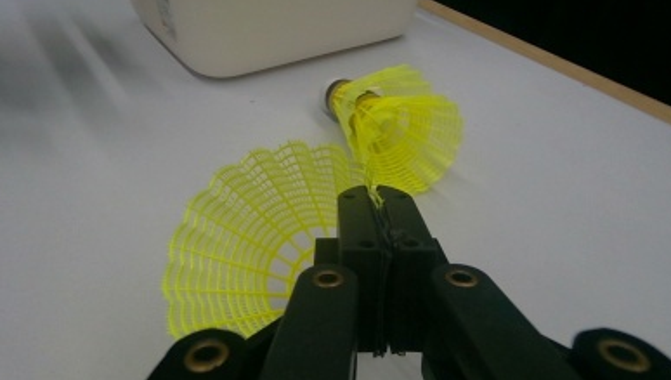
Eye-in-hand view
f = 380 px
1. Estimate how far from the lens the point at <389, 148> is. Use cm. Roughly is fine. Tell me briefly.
Roughly 24 cm.
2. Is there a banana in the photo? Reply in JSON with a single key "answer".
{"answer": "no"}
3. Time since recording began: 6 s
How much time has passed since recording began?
6 seconds
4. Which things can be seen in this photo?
Yellow mesh shuttlecocks, black gripper, pale container, white tabletop
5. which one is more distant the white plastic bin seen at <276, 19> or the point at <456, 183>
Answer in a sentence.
It's the white plastic bin seen at <276, 19>.
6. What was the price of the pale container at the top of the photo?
Can't tell from the photo
